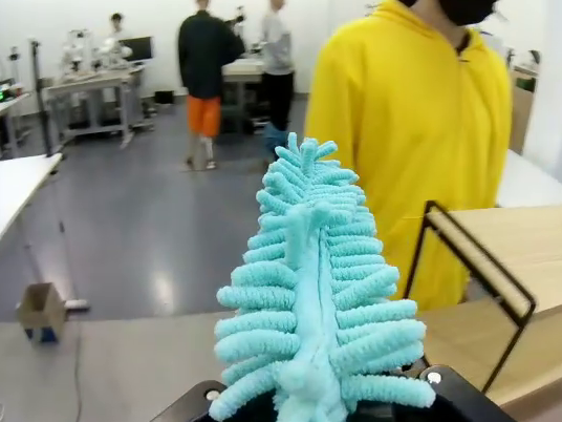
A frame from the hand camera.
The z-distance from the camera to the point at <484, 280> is 0.35m.
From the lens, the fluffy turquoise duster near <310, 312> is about 0.10m away.
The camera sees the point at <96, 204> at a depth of 2.93m.
